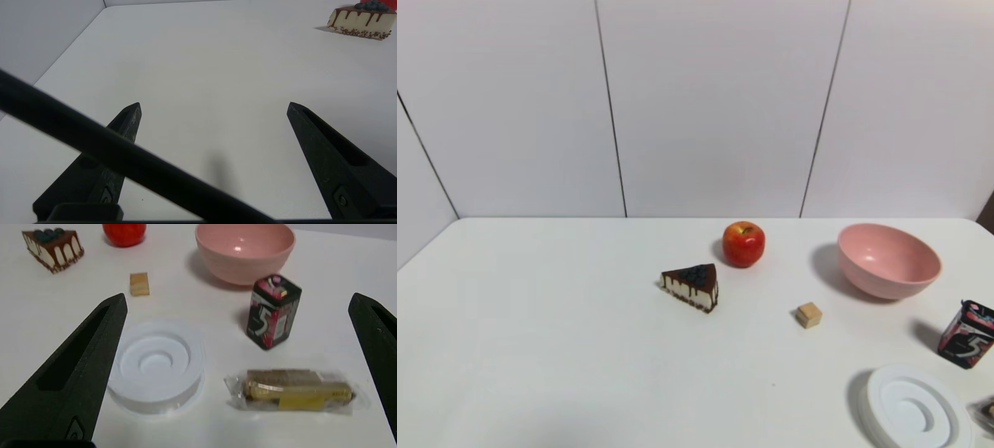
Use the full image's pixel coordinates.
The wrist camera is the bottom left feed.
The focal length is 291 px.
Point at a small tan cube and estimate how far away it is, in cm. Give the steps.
Pixel: (140, 284)
Edge pixels: (138, 273), (139, 295)
Apparent size = √((139 − 138)² + (295 − 273)²) = 22 px
True size ≈ 3.3 cm
Depth = focal length × true size ÷ apparent size = 291 × 3.3 ÷ 22 = 43.6 cm
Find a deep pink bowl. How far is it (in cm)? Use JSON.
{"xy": [244, 247], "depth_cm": 50.5}
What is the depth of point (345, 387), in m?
0.28
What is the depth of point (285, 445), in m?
0.27
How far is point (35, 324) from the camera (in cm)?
37.8
